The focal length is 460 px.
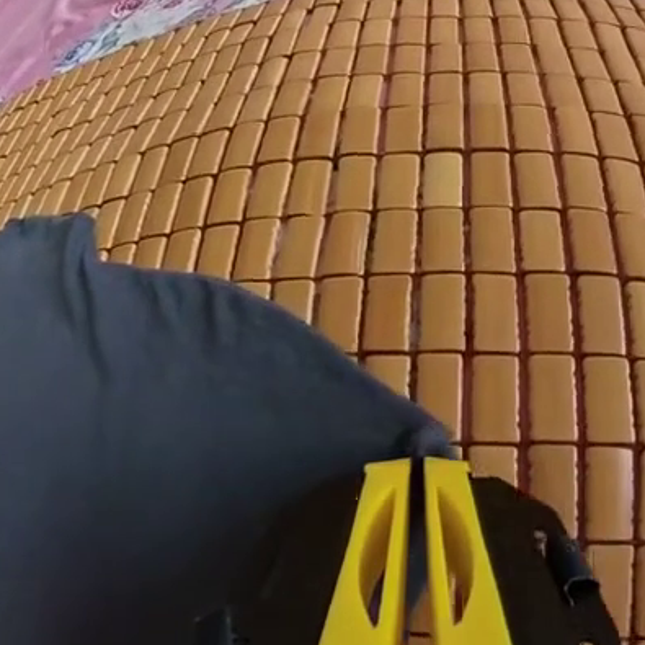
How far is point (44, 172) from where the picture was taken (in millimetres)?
398

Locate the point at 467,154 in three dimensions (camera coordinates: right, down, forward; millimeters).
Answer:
(80, -102, 258)

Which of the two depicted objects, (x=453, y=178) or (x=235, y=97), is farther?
(x=235, y=97)

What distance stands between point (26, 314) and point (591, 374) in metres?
0.36

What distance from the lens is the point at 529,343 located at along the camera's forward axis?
0.642 ft

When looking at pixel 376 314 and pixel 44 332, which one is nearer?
pixel 376 314

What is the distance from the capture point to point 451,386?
0.20 m

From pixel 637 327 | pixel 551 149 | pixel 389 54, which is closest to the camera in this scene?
pixel 637 327

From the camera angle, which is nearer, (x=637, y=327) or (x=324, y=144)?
(x=637, y=327)

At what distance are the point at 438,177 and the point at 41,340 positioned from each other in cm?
26.8

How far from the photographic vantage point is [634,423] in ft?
0.54

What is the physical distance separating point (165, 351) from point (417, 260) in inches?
5.53

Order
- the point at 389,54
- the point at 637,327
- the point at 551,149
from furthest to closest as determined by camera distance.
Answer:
the point at 389,54, the point at 551,149, the point at 637,327

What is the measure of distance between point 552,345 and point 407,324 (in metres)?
0.07

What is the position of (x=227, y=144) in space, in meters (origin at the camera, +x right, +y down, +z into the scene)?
(-0.067, -0.125, 0.317)

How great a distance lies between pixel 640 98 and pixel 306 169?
22.6 cm

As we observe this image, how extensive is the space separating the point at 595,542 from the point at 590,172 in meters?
0.20

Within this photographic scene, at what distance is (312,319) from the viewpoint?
0.23m

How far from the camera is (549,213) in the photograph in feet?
0.73

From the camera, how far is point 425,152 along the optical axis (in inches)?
10.53

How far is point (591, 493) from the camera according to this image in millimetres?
158

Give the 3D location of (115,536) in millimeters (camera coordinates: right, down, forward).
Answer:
(-113, 103, 211)

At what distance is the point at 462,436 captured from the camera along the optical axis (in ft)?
0.61
